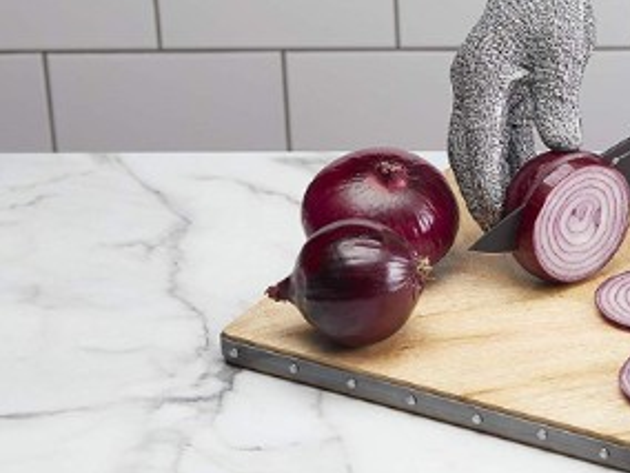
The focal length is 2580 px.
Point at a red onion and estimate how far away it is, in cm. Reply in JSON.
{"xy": [353, 283], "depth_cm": 138.3}
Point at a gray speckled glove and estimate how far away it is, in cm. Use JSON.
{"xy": [526, 56], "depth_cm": 164.3}
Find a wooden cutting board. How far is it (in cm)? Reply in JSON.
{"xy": [575, 358], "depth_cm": 140.4}
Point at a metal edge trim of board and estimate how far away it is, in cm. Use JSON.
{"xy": [451, 411], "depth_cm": 136.1}
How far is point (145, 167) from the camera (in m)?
1.755
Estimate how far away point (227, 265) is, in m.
1.578
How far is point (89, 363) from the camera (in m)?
1.427
